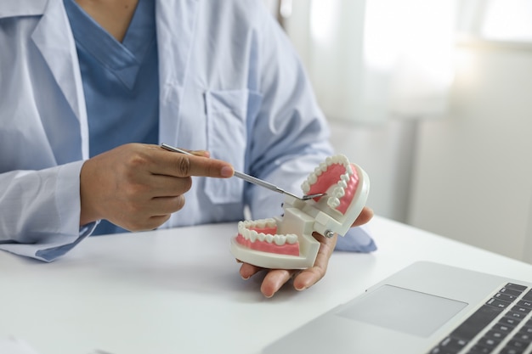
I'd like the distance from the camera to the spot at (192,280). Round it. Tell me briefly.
41 in, roughly.
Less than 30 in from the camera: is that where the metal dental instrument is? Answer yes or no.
no
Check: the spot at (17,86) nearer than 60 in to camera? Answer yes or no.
yes
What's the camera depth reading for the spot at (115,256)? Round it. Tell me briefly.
43 in from the camera.
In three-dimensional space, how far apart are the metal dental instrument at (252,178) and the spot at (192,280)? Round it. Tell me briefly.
About 5 in apart.
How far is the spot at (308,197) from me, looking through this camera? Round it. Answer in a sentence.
The spot at (308,197) sits about 41 in away.
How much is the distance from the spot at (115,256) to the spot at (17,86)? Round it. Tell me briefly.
9 in
